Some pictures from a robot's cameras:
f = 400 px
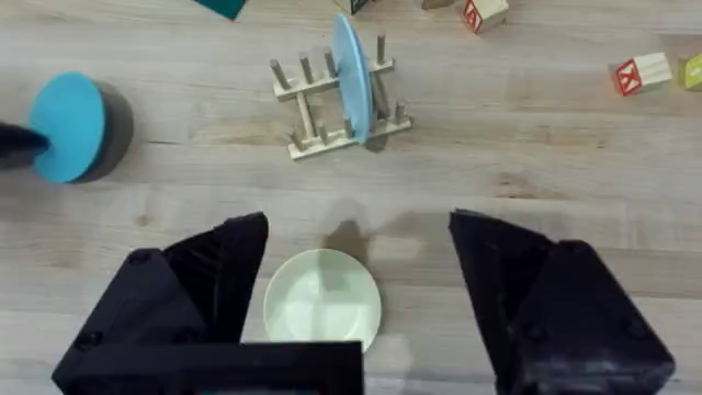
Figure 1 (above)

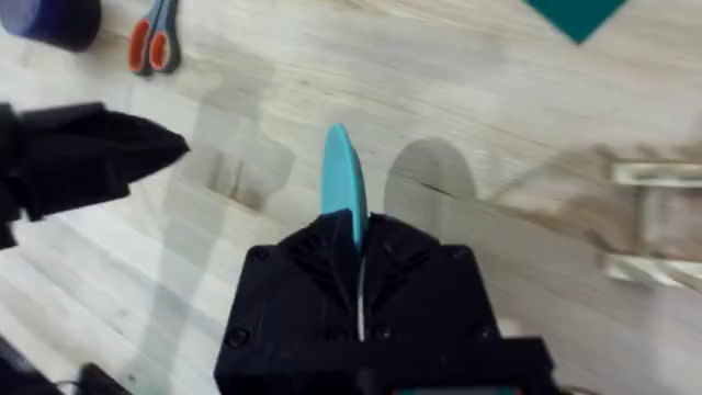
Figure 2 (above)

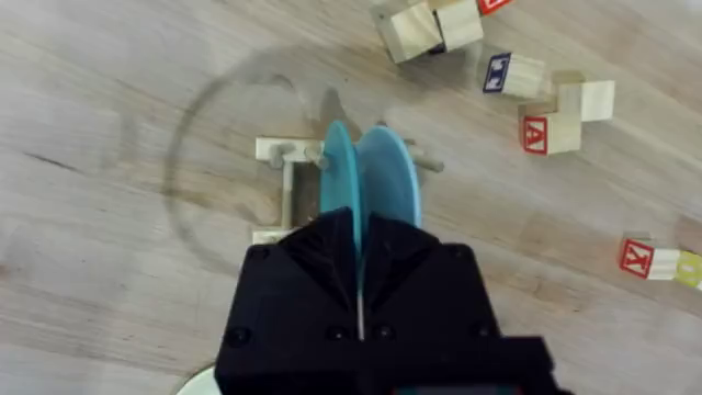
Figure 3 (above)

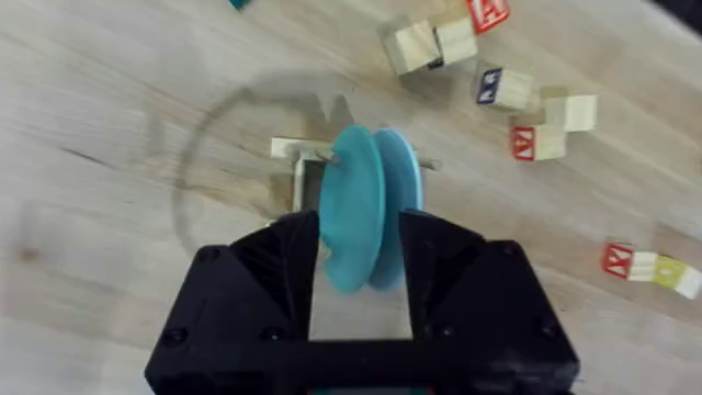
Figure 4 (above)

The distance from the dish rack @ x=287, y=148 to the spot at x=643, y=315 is 430 mm.
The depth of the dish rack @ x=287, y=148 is 308 mm.
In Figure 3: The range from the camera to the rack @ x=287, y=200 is 295 mm.
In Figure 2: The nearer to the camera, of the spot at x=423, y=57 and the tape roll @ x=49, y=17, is the spot at x=423, y=57.
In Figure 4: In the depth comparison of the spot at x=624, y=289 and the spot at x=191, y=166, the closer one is the spot at x=191, y=166.
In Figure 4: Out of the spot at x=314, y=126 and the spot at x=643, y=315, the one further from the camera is the spot at x=643, y=315.
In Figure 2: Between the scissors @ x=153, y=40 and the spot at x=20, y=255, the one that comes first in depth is the scissors @ x=153, y=40.
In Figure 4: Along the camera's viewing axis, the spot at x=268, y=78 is 311 mm out.
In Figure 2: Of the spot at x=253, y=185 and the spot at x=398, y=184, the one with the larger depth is the spot at x=253, y=185.
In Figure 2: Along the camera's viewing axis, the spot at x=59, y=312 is 566 mm out.
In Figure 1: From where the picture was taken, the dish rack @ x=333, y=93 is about 427 mm away.
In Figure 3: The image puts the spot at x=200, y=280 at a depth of 304 mm.
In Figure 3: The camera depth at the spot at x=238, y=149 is 291 mm.
